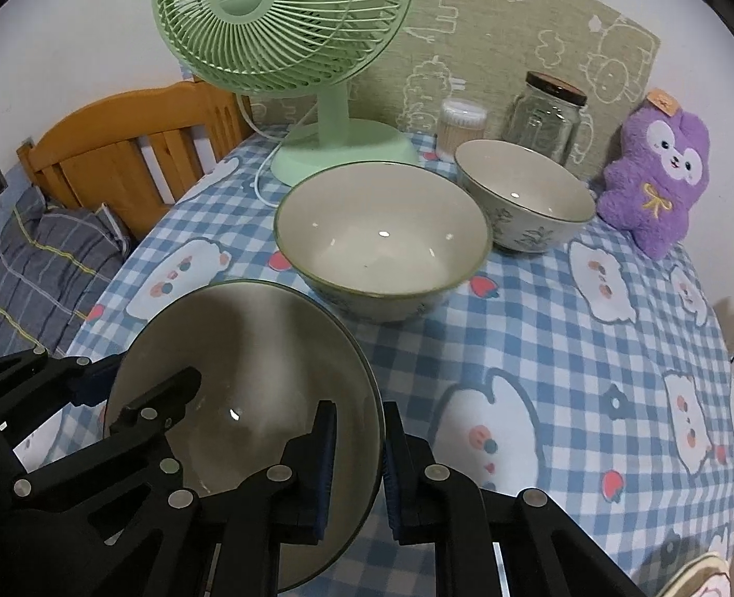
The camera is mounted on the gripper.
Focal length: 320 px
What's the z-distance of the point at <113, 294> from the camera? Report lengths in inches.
9.1
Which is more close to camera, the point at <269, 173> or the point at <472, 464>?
point at <472, 464>
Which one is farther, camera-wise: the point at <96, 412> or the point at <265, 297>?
point at <96, 412>
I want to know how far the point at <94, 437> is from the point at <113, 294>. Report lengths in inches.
5.4
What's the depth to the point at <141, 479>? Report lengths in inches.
2.7
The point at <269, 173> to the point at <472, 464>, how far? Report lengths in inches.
13.6
